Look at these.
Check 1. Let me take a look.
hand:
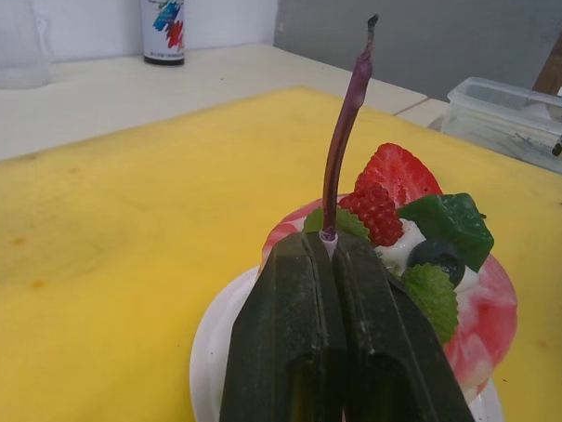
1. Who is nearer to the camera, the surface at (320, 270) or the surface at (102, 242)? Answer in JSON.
{"estimate": "surface at (320, 270)"}
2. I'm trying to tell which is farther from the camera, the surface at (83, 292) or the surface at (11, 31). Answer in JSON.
{"estimate": "surface at (11, 31)"}
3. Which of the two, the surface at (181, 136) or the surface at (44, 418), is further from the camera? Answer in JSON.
{"estimate": "surface at (181, 136)"}
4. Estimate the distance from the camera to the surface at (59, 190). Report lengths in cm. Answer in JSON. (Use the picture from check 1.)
{"estimate_cm": 24.3}
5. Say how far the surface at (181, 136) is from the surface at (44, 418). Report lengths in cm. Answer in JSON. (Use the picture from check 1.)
{"estimate_cm": 25.5}
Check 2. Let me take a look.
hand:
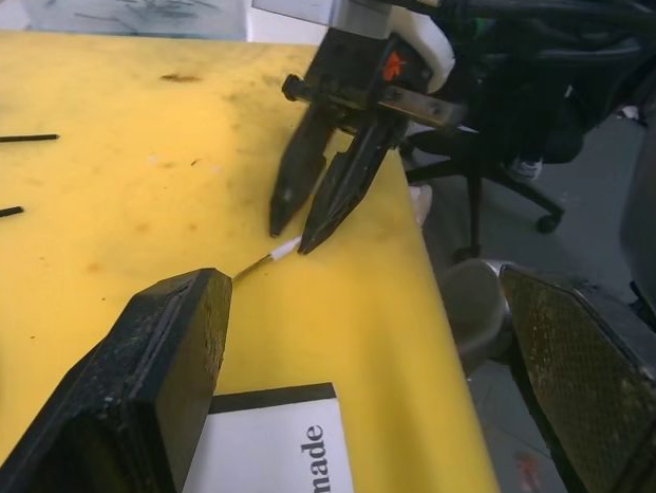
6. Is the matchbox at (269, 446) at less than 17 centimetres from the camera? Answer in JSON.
{"estimate": true}
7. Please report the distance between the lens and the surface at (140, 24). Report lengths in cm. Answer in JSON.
{"estimate_cm": 39.5}
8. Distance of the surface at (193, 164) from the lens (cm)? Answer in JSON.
{"estimate_cm": 24.7}
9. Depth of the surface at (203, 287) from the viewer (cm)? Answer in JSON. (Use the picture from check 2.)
{"estimate_cm": 8.0}
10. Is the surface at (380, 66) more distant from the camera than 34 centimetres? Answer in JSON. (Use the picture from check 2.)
{"estimate": false}
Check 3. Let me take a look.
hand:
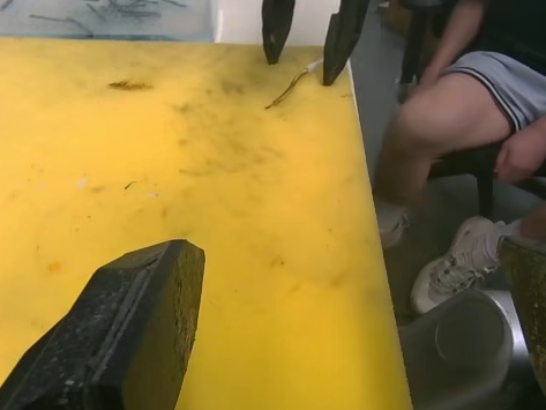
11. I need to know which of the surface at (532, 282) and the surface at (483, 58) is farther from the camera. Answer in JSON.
{"estimate": "surface at (483, 58)"}
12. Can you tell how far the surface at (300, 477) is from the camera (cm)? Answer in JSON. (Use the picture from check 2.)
{"estimate_cm": 13.1}
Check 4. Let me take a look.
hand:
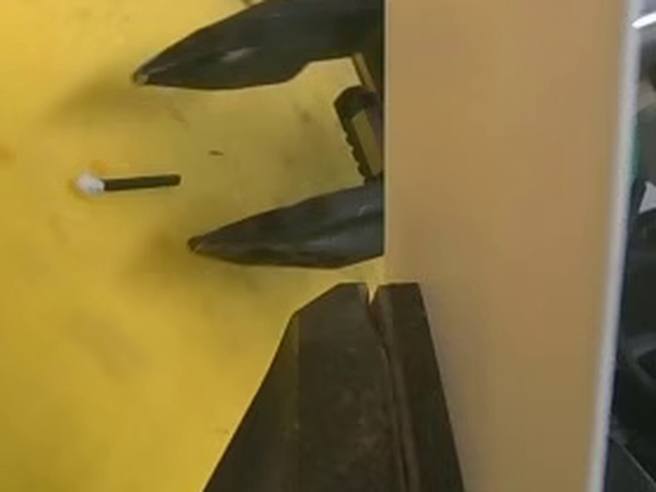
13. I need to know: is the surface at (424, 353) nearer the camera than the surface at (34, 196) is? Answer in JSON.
{"estimate": true}
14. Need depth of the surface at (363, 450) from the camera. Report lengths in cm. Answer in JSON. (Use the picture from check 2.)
{"estimate_cm": 14.8}
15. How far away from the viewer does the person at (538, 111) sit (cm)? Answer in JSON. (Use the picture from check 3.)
{"estimate_cm": 89.5}
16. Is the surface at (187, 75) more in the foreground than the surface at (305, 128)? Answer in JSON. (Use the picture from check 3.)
{"estimate": false}
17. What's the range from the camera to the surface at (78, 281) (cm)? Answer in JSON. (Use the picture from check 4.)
{"estimate_cm": 21.0}
